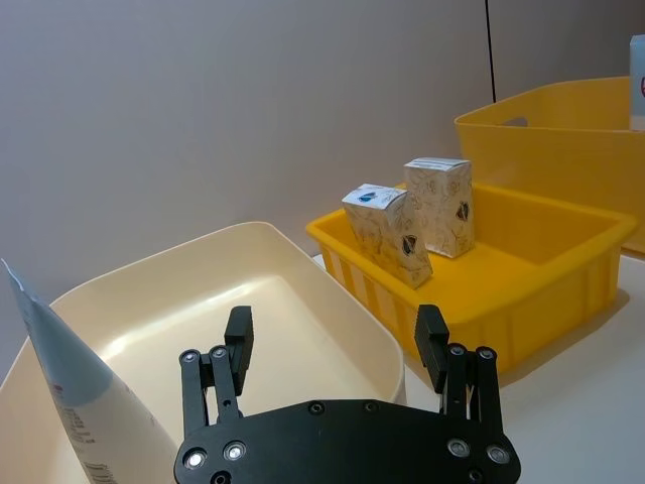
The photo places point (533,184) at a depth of 0.42 m.
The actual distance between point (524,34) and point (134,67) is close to 0.52 m.
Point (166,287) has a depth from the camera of 0.46 m.
